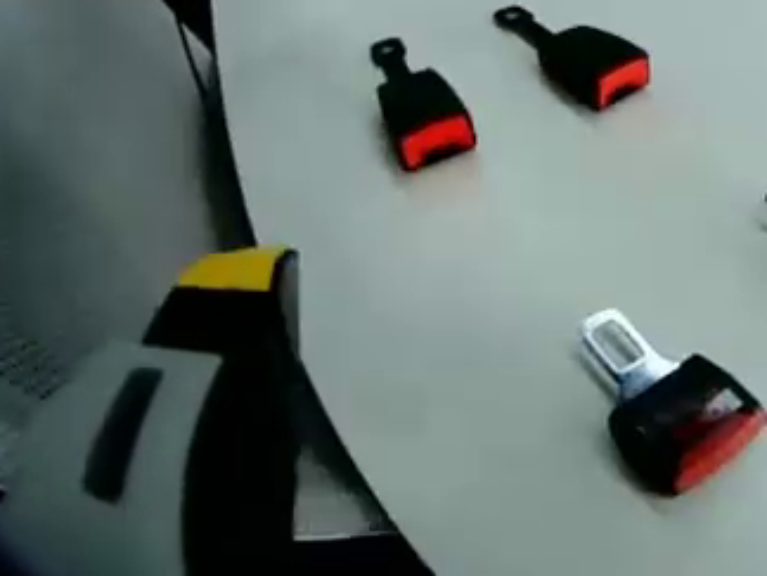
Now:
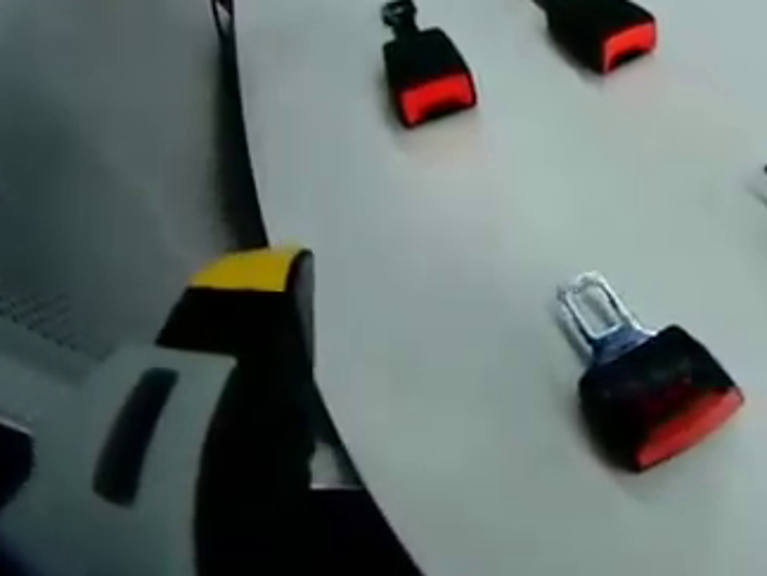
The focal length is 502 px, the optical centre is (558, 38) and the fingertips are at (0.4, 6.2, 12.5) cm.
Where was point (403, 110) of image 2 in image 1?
[403, 154]
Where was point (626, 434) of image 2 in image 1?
[662, 464]
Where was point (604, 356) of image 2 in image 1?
[631, 391]
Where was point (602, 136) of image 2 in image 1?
[602, 172]
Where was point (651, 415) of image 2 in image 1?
[684, 443]
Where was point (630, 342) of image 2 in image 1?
[655, 375]
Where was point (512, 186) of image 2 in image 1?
[519, 227]
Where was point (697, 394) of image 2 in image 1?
[725, 419]
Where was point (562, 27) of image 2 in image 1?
[554, 64]
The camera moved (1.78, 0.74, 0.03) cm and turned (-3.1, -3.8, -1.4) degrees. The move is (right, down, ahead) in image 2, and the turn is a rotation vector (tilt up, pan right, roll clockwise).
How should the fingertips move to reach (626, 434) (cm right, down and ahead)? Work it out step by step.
Match in image 1: (662, 464)
Lens distortion: too large to triangulate
Depth by eye ~ 13.2 cm
Right of the camera ~ 2.3 cm
Down from the camera ~ 13.6 cm
Offset = (right, down, depth) - fingertips = (2.3, 13.6, 13.2) - (0.4, 6.2, 12.5) = (1.9, 7.4, 0.7) cm
Would the fingertips close on that exact spot? no
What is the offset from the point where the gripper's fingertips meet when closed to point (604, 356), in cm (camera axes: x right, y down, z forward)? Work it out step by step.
Match in image 1: (631, 391)
Lens distortion: too large to triangulate
Depth by eye ~ 16.4 cm
Right of the camera ~ 1.8 cm
Down from the camera ~ 12.2 cm
Offset = (right, down, depth) - fingertips = (1.8, 12.2, 16.4) - (0.4, 6.2, 12.5) = (1.4, 6.0, 3.9) cm
Would the fingertips close on that exact spot? no
